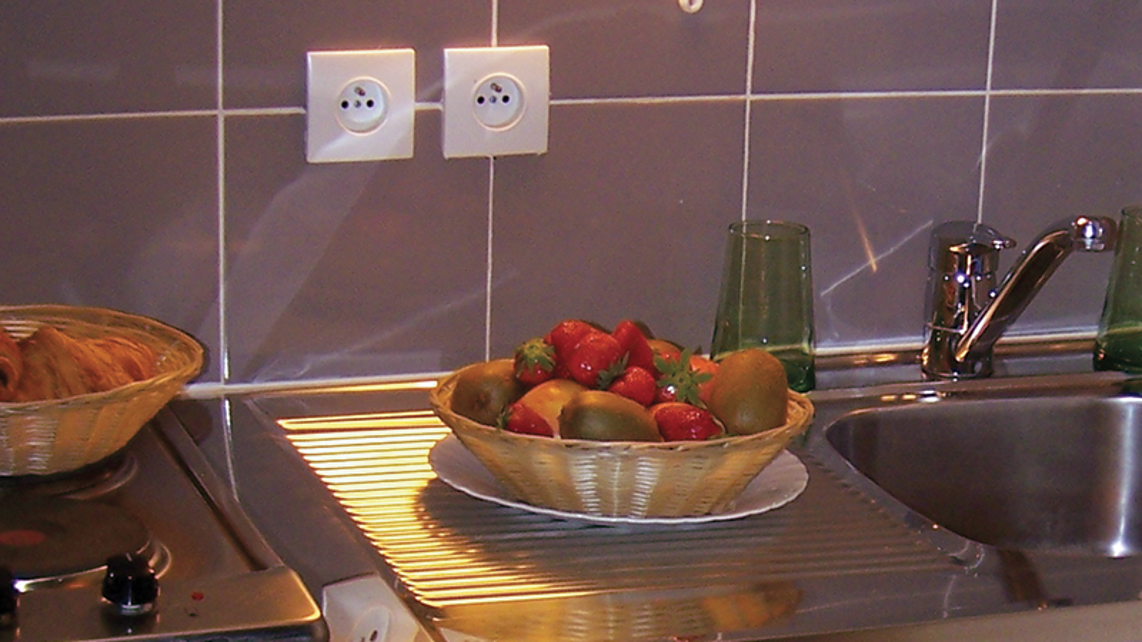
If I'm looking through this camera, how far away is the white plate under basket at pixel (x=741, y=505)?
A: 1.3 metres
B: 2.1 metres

B

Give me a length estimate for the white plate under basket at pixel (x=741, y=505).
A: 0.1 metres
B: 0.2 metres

B

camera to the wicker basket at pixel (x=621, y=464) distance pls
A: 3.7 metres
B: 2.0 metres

B

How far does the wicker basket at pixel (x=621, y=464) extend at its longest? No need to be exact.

0.2 metres

